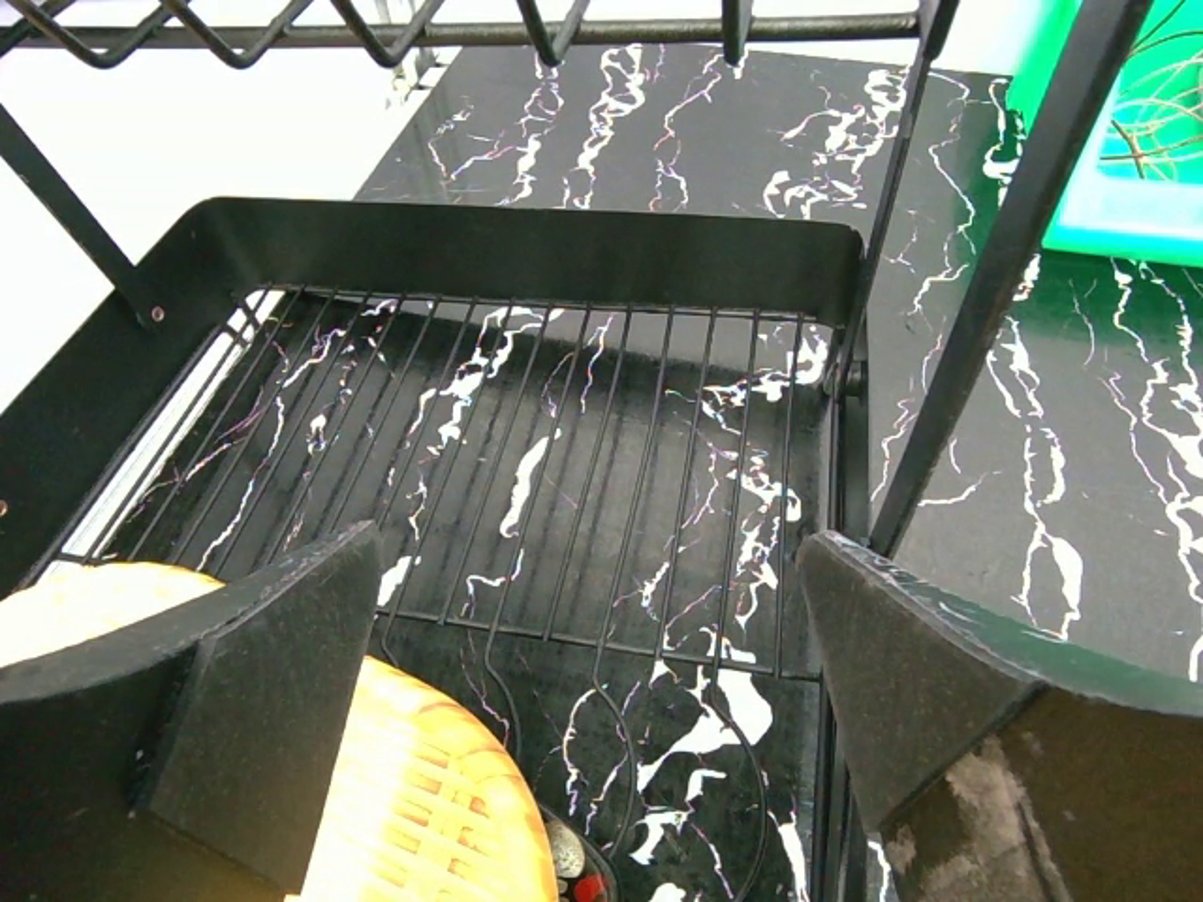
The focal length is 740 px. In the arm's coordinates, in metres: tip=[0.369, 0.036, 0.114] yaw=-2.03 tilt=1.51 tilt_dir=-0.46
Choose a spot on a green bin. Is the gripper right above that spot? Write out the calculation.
Green bin: at (1134, 156)
Spot straight below the gripper: (609, 714)
Error right in the image: about 0.276 m
Error up in the image: about 0.281 m
Image right, in the arm's axes = (cos(yaw), sin(yaw)) = (cos(-2.03), sin(-2.03)) = (-0.443, -0.896)
Image up, in the arm's axes = (-sin(yaw), cos(yaw)) = (0.896, -0.443)
Move = error right * image right + error up * image up = 0.276 * (-0.443, -0.896) + 0.281 * (0.896, -0.443) = (0.130, -0.372) m
New position = tip + move = (0.369, 0.036) + (0.130, -0.372) = (0.499, -0.336) m
Distance to move = sqrt(0.130^2 + (-0.372)^2) = 0.394 m
Lined up (within 0.02 m)? 0.394 >= 0.02, so no
